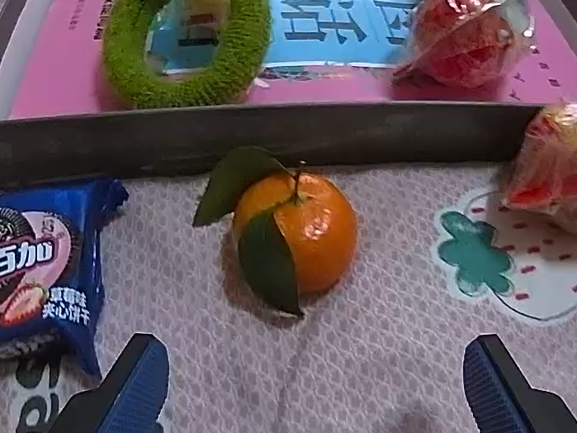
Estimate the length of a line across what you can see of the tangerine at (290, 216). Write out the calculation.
Actual size ≈ 3.8 cm
Opposite edges: (252, 184), (349, 265)
Size in pixels = sqrt((349 - 252)^2 + (265 - 184)^2) = 126 px
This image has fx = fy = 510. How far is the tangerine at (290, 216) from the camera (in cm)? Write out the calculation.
Depth = focal length * actual size / size in pixels = 510 * 3.8 / 126 = 15.4 cm
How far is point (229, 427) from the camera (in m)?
0.133
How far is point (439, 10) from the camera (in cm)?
19.1
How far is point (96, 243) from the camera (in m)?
0.155
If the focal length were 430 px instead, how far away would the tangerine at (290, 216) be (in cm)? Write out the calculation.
Depth = focal length * actual size / size in pixels = 430 * 3.8 / 126 = 13.0 cm
